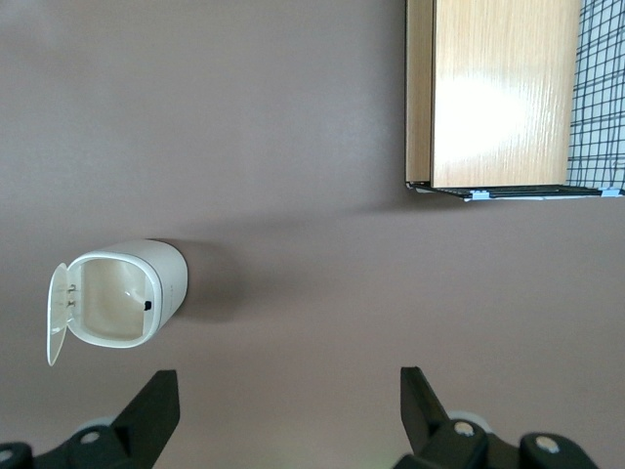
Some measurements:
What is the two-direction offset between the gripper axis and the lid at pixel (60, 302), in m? left by 0.312 metres and down by 0.070 metres
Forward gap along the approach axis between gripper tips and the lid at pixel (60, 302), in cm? 30.1 centimetres
